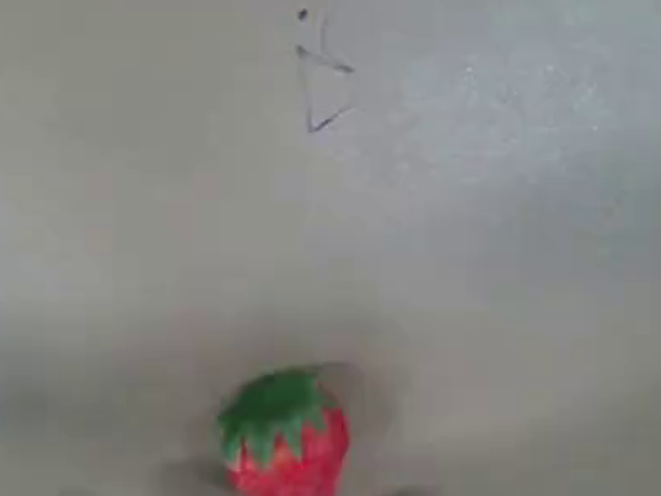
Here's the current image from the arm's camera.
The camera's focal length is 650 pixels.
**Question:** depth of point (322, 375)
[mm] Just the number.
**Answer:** 168

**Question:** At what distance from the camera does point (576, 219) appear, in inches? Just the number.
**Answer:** 6.7

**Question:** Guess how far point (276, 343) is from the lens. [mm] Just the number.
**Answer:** 168

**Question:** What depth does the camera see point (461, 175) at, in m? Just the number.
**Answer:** 0.170

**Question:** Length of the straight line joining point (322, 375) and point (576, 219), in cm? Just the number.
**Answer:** 7.7

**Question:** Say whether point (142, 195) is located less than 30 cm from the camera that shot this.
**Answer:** Yep

